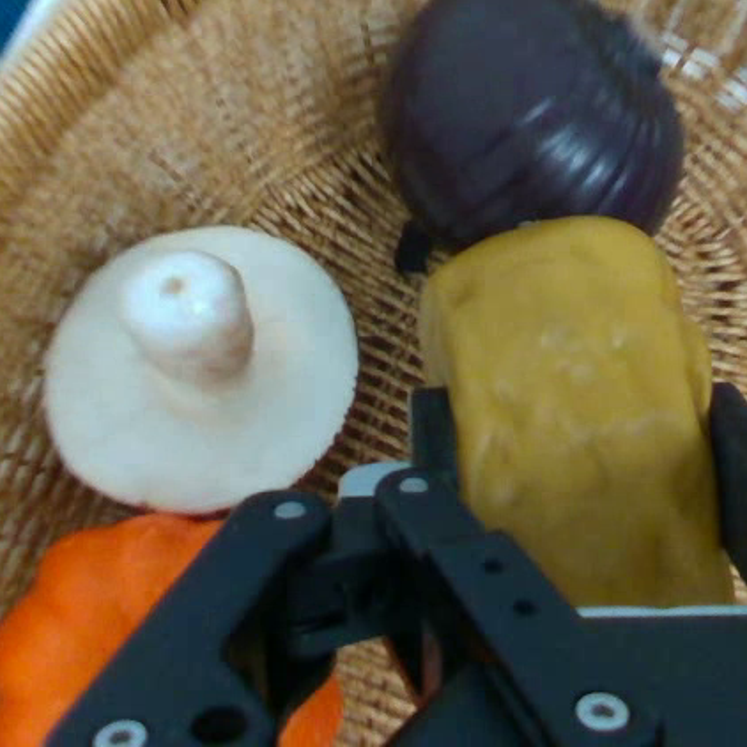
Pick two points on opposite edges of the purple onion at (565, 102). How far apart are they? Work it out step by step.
Real span ≈ 7.0 cm
Edge pixels: (380, 118), (670, 94)
Span in pixels = √((670 - 380)² + (118 - 94)²) = 291 px
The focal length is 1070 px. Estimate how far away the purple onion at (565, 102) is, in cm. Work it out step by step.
Distance from the camera = focal length · real span / span in pixels = 1070 · 7.0 / 291 = 25.7 cm
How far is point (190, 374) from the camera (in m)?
0.243
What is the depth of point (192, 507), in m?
0.262
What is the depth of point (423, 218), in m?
0.267
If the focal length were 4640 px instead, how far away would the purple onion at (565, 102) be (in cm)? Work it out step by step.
Distance from the camera = focal length · real span / span in pixels = 4640 · 7.0 / 291 = 111.6 cm
